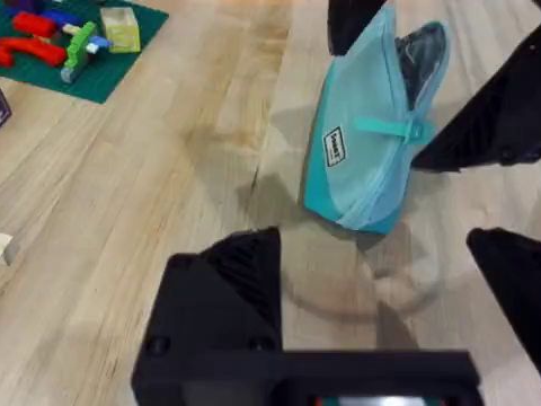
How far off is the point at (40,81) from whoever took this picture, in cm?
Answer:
Approximately 37.3 cm
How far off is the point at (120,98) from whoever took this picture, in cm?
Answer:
Approximately 37.9 cm
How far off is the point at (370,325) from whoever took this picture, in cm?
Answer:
Approximately 28.5 cm
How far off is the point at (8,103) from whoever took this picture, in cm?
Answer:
Approximately 35.5 cm
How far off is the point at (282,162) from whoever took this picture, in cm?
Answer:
Approximately 36.4 cm
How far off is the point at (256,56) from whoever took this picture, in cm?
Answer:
Approximately 44.9 cm
